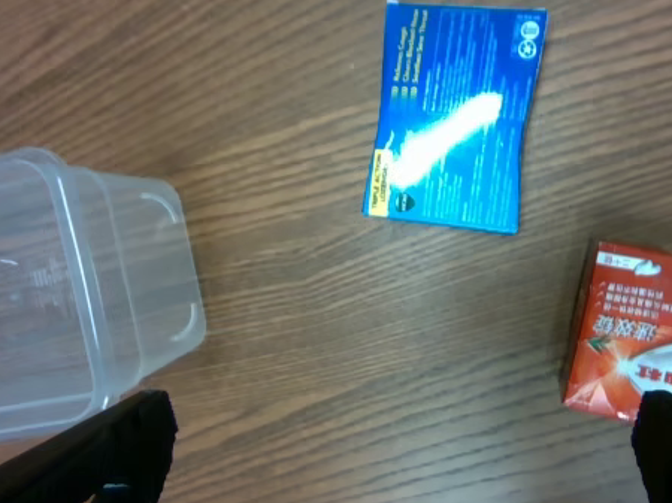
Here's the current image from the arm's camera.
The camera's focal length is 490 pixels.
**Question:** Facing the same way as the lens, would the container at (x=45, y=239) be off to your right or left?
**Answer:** left

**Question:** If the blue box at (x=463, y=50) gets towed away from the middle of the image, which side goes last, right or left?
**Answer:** left

